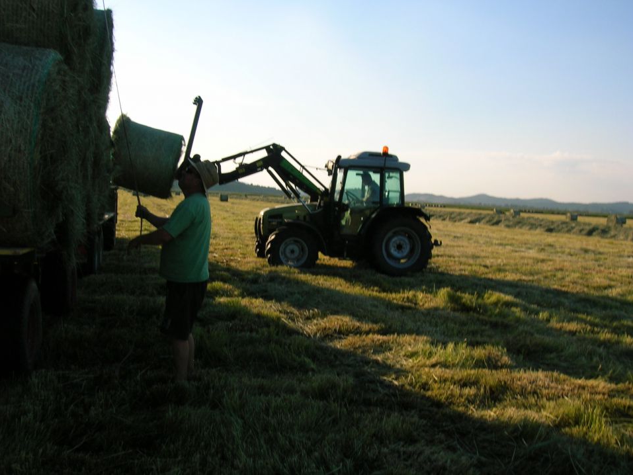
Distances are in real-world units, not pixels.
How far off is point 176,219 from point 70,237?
1.11 metres

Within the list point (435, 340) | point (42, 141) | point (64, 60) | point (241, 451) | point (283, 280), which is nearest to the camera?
point (241, 451)

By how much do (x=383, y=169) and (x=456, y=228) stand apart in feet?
61.1

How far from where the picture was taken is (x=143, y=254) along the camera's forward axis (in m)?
10.7

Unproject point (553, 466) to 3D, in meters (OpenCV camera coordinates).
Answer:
(1.33, 1.28, 3.17)

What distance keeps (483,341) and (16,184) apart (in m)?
4.37

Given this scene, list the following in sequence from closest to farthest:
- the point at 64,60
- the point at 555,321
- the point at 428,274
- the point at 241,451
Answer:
1. the point at 241,451
2. the point at 64,60
3. the point at 555,321
4. the point at 428,274

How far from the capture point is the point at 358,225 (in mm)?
10196

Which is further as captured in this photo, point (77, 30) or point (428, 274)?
point (428, 274)

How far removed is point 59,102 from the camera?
4.00m

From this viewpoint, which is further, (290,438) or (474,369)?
(474,369)

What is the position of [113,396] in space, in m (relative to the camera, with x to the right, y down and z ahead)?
(-1.33, 1.04, 3.69)

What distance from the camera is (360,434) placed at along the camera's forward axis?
3322mm

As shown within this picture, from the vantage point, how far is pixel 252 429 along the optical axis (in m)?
3.34

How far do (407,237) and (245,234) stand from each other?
7876mm

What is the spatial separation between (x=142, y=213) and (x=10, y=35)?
1.68 meters

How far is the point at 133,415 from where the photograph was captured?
3.46 m

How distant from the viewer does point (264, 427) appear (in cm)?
337

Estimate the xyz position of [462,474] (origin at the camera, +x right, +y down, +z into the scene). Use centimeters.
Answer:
(78, 127, 302)

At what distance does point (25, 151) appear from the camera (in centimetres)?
363

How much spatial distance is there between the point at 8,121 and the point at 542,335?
5366mm

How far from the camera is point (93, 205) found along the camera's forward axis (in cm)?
528

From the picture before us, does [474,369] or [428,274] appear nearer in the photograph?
[474,369]
